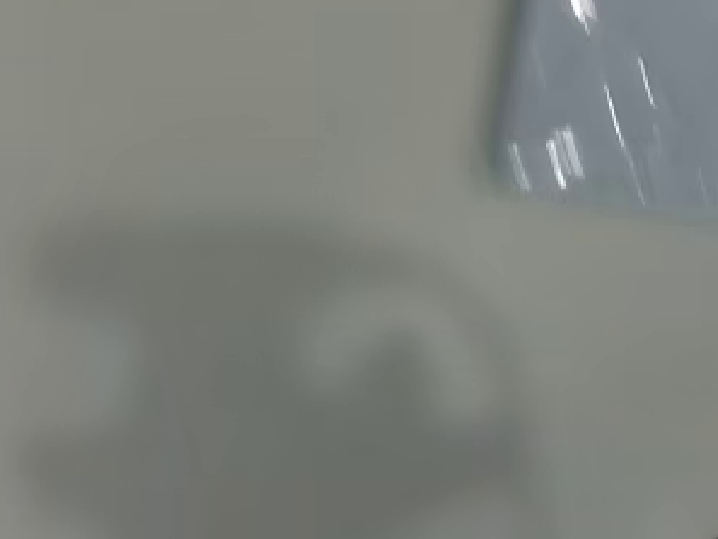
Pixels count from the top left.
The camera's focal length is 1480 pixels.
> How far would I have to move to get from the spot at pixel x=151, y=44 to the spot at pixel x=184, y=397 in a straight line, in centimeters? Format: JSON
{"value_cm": 12}
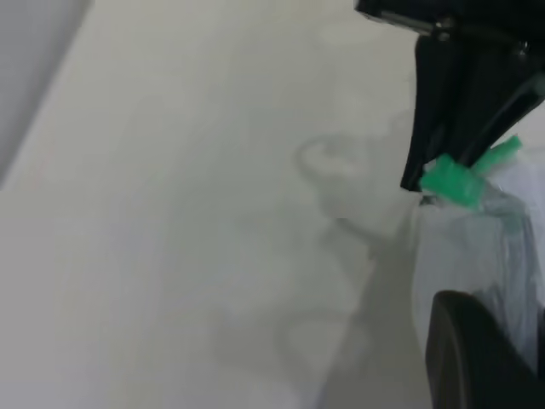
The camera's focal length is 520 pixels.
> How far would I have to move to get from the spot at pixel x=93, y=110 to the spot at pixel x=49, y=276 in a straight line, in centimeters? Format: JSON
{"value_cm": 16}
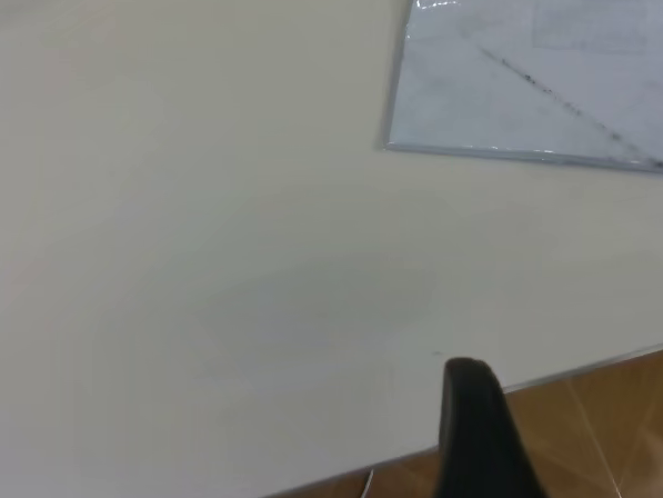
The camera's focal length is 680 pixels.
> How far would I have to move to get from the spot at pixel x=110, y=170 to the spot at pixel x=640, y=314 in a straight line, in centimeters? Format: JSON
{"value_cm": 42}
